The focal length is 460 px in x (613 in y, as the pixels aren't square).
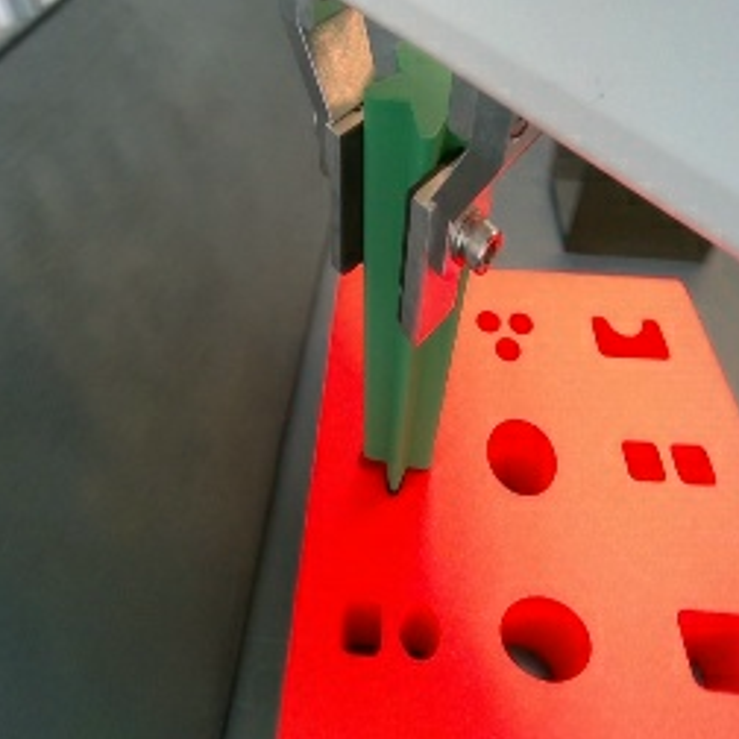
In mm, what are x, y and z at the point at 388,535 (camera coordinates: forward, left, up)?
(217, -9, -59)

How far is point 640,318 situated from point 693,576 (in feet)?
0.414

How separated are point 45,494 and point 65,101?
0.158 metres

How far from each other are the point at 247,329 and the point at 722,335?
1.146ft

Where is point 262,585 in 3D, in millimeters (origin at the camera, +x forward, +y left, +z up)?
(250, 59, -89)

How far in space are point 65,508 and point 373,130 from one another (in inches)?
6.59

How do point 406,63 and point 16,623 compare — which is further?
point 16,623

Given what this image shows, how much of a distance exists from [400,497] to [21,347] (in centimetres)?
17.5

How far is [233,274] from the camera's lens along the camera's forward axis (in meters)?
0.293

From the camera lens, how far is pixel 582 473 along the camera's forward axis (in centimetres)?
23.3

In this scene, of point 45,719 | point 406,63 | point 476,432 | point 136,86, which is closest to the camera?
point 406,63

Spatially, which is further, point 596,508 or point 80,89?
point 80,89

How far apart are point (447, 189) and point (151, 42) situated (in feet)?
0.908

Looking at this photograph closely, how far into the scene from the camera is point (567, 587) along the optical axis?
0.204m

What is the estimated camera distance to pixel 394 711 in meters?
0.180

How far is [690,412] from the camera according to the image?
0.252 m

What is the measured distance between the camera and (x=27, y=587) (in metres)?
0.167

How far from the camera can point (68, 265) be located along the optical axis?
8.42 inches

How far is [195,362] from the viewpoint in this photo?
0.252 meters

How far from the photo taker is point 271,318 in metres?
0.309

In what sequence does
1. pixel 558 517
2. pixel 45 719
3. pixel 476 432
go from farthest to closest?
1. pixel 476 432
2. pixel 558 517
3. pixel 45 719

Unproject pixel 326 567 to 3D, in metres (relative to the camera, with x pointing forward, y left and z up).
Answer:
(0.210, 0.020, -0.068)

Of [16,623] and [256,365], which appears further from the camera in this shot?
[256,365]
